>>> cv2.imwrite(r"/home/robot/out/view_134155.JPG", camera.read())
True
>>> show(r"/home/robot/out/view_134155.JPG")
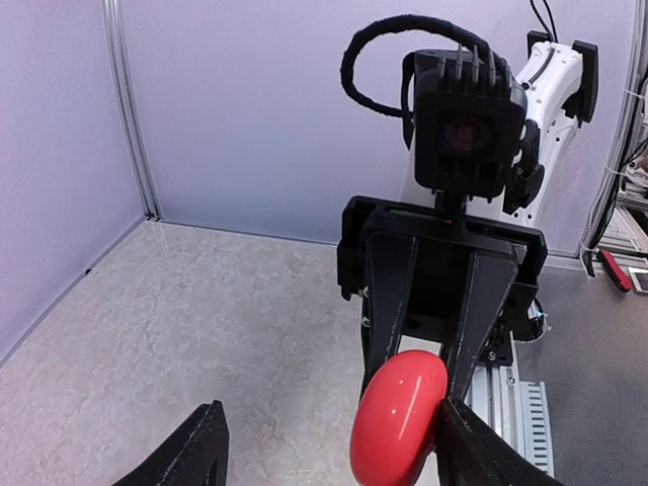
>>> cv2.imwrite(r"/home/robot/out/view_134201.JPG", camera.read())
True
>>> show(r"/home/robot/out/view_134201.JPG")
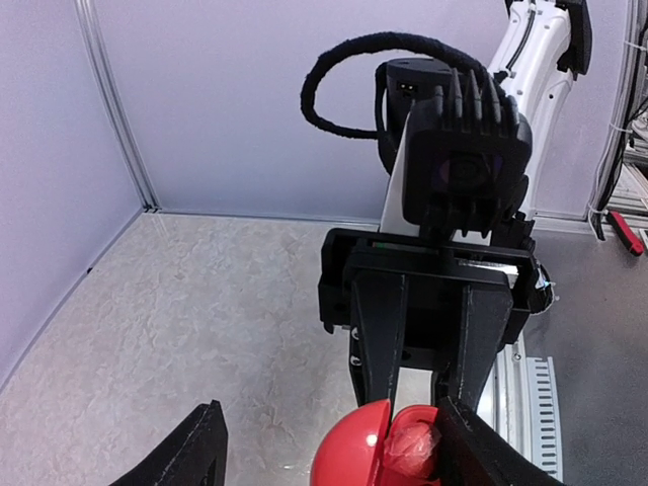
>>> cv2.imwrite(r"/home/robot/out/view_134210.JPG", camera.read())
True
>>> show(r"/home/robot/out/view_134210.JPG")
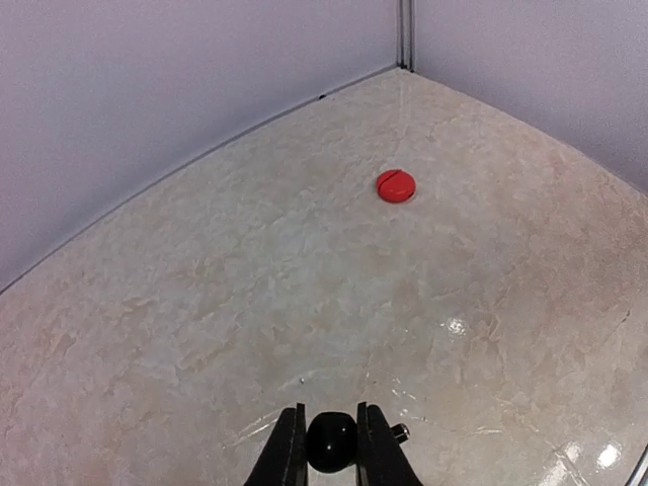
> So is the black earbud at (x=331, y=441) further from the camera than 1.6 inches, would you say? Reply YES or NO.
YES
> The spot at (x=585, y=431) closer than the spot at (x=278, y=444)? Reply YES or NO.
NO
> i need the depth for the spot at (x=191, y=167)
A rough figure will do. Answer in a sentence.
Along the camera's viewing axis, the spot at (x=191, y=167) is 22 inches out.
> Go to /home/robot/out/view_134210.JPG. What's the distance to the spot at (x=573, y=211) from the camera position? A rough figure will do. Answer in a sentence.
The spot at (x=573, y=211) has a depth from the camera of 16 inches.
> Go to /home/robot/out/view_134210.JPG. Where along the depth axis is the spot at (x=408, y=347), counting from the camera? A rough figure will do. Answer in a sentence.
The z-distance from the camera to the spot at (x=408, y=347) is 12 inches.
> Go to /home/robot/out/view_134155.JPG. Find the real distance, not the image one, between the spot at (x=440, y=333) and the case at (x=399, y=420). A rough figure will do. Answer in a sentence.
Measured in 3D, the distance from the spot at (x=440, y=333) to the case at (x=399, y=420) is 4 inches.
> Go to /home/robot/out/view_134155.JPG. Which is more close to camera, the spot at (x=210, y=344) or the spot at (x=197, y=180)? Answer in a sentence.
Of the two, the spot at (x=210, y=344) and the spot at (x=197, y=180), the one nearest the camera is the spot at (x=210, y=344).
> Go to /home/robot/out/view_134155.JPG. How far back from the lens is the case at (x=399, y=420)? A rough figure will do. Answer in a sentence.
The camera sees the case at (x=399, y=420) at a depth of 3 inches.
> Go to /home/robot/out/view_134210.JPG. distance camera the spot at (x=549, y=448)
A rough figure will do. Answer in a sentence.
Seen from the camera, the spot at (x=549, y=448) lies at a depth of 9 inches.
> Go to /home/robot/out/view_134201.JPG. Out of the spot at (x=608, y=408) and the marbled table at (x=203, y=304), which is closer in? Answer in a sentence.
Checking the spot at (x=608, y=408) against the marbled table at (x=203, y=304), the one with less depth is the spot at (x=608, y=408).
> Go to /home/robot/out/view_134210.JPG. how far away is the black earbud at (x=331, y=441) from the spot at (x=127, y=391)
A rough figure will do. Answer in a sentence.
The black earbud at (x=331, y=441) lies at a distance from the spot at (x=127, y=391) of about 13 inches.
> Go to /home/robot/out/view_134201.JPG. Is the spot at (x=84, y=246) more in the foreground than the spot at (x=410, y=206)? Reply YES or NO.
NO
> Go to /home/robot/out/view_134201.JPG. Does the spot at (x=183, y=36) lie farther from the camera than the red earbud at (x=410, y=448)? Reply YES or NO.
YES
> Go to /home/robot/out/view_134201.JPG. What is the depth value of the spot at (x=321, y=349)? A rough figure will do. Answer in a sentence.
The image puts the spot at (x=321, y=349) at a depth of 18 inches.
